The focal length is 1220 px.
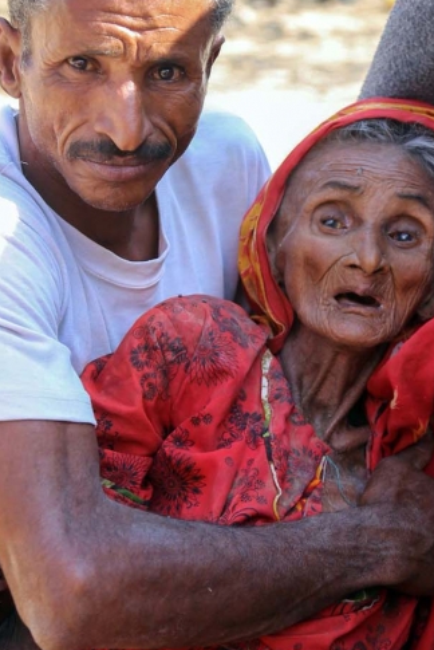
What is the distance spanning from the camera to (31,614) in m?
2.09

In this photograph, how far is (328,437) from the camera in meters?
2.60

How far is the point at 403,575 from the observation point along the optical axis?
2.40m

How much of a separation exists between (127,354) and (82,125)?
1.52 feet

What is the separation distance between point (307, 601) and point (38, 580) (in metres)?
0.53

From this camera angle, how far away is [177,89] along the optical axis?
252cm

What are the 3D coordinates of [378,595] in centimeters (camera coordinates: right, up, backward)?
(33, -55, -244)

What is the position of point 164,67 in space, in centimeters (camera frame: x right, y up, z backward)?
(-11, 52, -249)

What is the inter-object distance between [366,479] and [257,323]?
1.41ft

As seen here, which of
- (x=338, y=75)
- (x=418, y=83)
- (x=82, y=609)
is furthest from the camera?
(x=338, y=75)

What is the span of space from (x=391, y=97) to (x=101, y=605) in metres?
1.47

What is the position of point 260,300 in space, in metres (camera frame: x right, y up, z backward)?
(0.10, 0.05, -2.76)

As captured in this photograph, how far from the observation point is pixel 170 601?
214 cm

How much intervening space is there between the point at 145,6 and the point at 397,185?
645 mm

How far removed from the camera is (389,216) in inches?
102

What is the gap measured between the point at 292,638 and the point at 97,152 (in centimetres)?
103

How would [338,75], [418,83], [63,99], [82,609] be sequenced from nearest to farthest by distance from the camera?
1. [82,609]
2. [63,99]
3. [418,83]
4. [338,75]

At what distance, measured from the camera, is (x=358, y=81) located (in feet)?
34.0

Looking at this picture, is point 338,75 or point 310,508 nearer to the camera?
point 310,508

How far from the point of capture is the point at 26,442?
2.11 metres

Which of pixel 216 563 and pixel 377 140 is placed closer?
pixel 216 563

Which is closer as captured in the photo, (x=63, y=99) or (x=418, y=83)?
(x=63, y=99)

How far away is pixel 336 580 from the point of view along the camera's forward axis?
7.65ft
